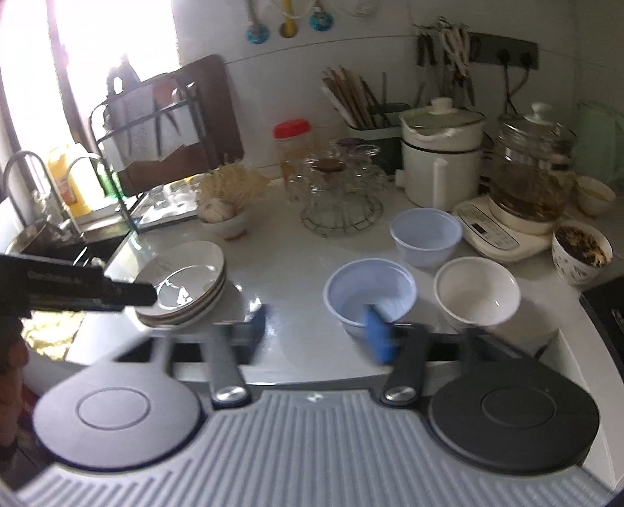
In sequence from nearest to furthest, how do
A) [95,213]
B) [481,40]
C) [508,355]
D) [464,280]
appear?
[508,355]
[464,280]
[481,40]
[95,213]

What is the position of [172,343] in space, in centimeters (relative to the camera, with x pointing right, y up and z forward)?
(-4.4, -3.1, 7.7)

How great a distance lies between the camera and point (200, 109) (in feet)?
1.91

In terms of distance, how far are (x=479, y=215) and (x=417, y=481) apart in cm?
51.3

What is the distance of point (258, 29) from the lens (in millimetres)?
545

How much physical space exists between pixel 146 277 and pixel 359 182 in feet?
1.42

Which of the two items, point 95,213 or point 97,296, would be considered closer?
point 97,296

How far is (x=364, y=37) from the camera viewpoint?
0.57 m

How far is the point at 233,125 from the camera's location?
25.87 inches

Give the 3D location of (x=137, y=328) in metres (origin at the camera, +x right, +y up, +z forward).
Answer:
(-0.313, -0.151, 0.417)

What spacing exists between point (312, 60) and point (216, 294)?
57.6 cm

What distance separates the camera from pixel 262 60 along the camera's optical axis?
0.60 meters

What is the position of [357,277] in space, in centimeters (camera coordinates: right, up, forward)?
(5.6, -5.0, 40.3)

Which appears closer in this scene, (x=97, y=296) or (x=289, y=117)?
(x=97, y=296)

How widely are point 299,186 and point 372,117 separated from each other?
0.27 metres

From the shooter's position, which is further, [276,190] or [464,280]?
[276,190]

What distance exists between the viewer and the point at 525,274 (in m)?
0.38

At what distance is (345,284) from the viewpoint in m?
0.40

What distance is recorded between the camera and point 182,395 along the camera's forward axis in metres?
0.05

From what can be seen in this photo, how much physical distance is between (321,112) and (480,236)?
488 millimetres

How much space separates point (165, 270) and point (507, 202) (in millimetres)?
627

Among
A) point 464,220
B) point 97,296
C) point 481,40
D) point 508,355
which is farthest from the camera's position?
point 481,40

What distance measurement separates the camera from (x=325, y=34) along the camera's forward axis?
567 millimetres
